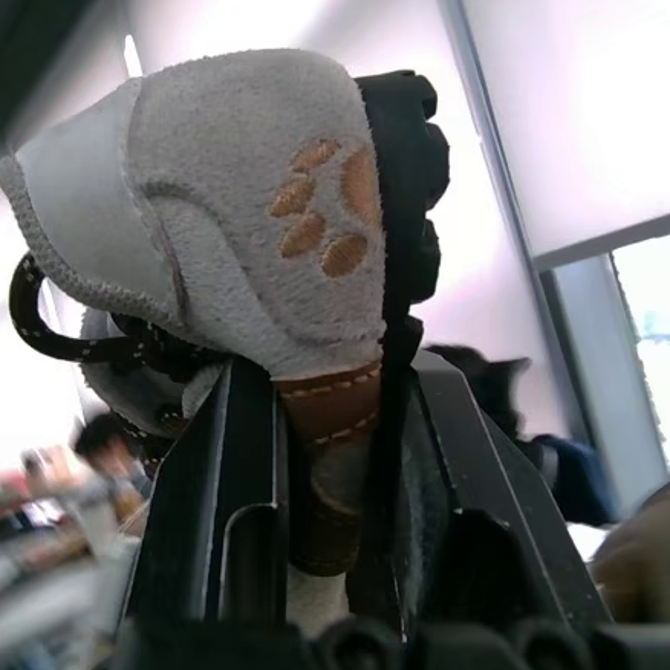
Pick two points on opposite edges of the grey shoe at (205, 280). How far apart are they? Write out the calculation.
Real size ≈ 5.7 cm
Endpoints: (22, 230), (418, 339)
Apparent size = sqrt((418 - 22)^2 + (339 - 230)^2) = 411 px
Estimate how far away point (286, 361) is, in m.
0.075
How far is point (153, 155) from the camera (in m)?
0.075
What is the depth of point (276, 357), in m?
0.075
